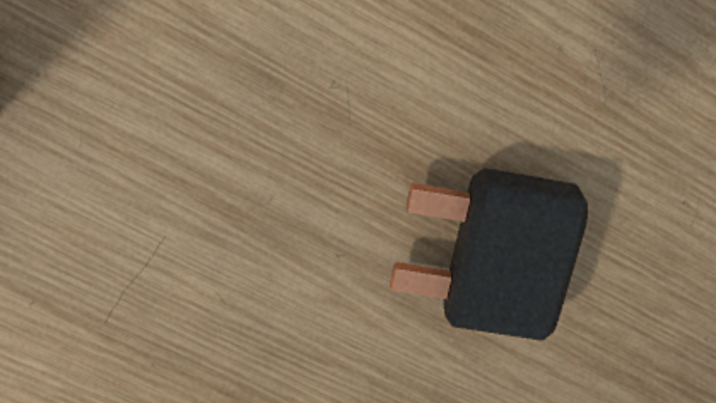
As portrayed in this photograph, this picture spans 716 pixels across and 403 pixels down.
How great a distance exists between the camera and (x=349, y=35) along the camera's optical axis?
216 mm

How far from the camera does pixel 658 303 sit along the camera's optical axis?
242mm

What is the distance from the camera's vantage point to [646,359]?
0.25 metres

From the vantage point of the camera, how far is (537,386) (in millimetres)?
253

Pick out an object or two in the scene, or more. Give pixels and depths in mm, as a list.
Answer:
- charger (501, 251): 216 mm

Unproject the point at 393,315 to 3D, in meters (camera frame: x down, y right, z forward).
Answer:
(0.031, 0.010, 0.245)

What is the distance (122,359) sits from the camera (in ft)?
0.83

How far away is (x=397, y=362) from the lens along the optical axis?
9.87 inches

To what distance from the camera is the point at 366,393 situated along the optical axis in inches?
10.03

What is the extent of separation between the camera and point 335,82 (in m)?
0.22
